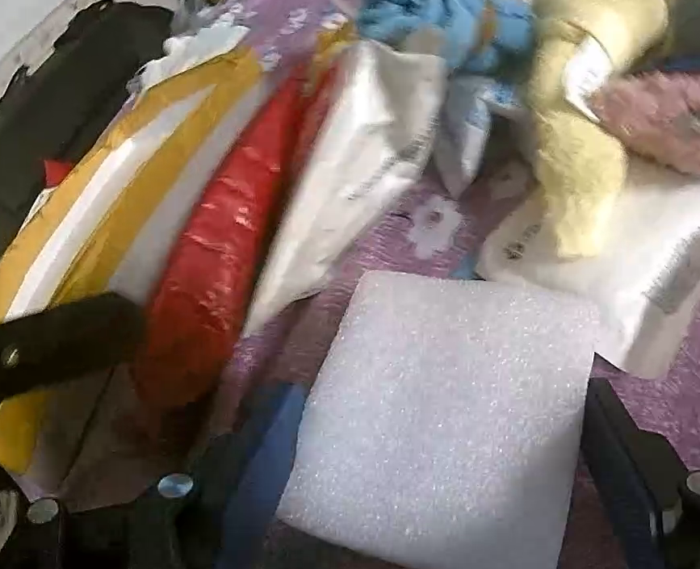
Input: does the white foam block at pixel (446, 428) sit closer to the lens than pixel (258, 41) does
Answer yes or no.
Output: Yes.
Input: What's the camera's distance to the yellow plush at pixel (587, 98)?
Output: ~137 mm.
Input: Give me the depth of pixel (667, 123).
Output: ~117 mm.
